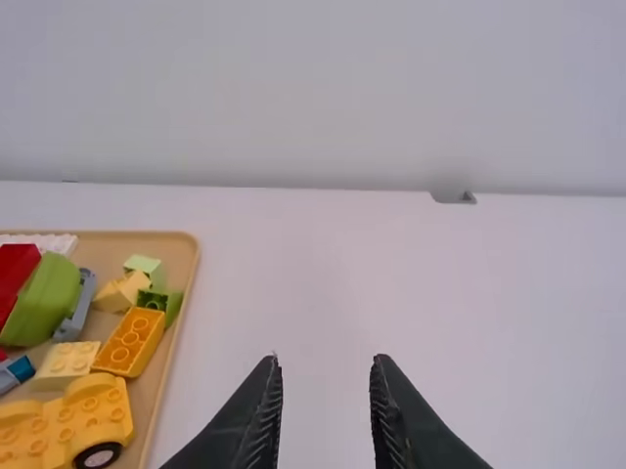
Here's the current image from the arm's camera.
Suppose the right side of the image were blacked out. Would the part of the tan rectangular tray @ <186, 256> be hidden?
Options: yes | no
Answer: no
To tow the pale-yellow studded block @ <67, 360> further from the centre of the photo, which side of it should the rope be tied to, left or right?
Options: left | right
Answer: left
Would the test x < width / 2 evaluate to true for the pale-yellow studded block @ <67, 360>?
Options: no | yes
Answer: yes
To approach the orange-yellow studded block @ <131, 343> from its side facing toward the gripper, should you come in from the right or left, in the camera's view?
Options: left | right
Answer: right
